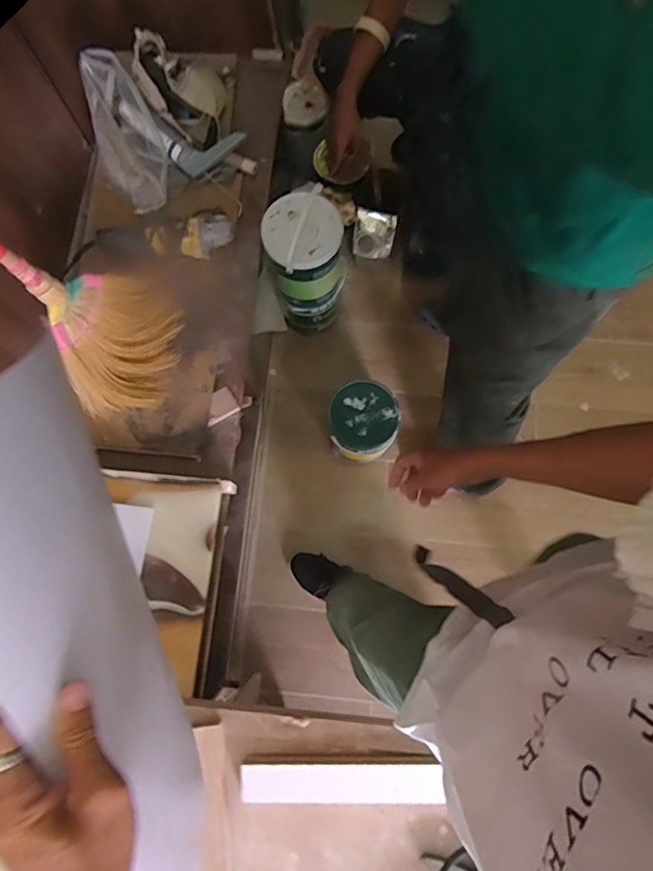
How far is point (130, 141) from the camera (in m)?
0.998
